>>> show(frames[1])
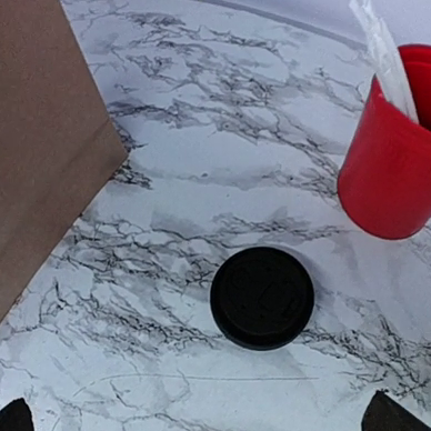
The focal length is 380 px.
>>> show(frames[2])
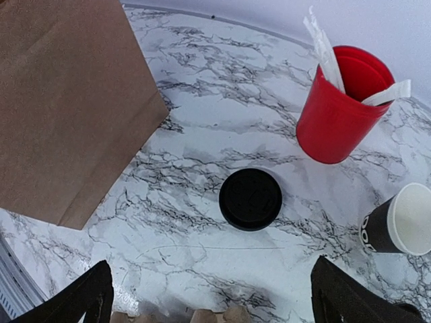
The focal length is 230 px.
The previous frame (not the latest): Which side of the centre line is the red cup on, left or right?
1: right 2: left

1

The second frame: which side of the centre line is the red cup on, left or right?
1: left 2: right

2

